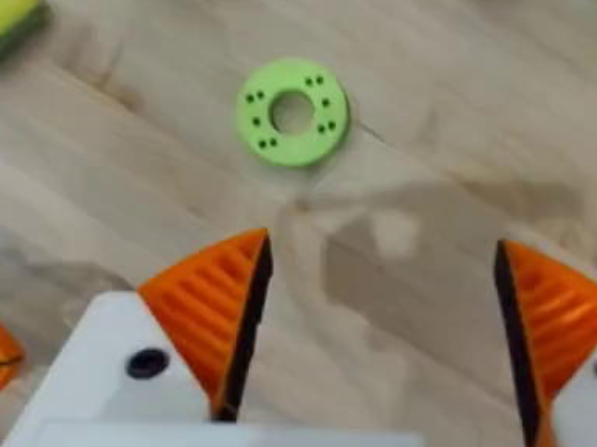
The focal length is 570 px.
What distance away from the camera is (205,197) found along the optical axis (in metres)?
0.485

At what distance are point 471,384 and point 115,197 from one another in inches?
13.17

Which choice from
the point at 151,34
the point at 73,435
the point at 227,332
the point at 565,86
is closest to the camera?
the point at 73,435

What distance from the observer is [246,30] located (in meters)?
0.481

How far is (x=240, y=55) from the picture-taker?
48.1cm

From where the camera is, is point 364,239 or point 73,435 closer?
point 73,435

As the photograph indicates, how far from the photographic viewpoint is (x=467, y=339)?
1.516 feet

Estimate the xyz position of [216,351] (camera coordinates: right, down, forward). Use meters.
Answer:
(-0.023, 0.037, 0.169)

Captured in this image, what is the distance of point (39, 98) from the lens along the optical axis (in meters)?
0.501

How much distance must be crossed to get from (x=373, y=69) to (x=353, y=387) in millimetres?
267

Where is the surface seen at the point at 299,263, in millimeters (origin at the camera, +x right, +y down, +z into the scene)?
(1, 33, 477)

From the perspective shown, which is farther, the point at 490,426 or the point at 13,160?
the point at 13,160

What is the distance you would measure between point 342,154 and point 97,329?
1.086 ft

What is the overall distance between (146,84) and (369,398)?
321 mm

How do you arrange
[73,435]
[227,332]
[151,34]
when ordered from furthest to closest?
[151,34], [227,332], [73,435]

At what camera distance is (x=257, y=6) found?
1.573 feet

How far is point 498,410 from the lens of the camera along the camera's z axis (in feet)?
1.510

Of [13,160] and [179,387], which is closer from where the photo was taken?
[179,387]

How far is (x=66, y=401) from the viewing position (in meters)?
0.142

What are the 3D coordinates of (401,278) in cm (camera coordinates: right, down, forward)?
(8.6, 4.6, 46.7)

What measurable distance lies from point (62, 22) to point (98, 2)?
3.4 centimetres

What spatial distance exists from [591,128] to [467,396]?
0.813 feet

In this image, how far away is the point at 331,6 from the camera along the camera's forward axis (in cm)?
47.2
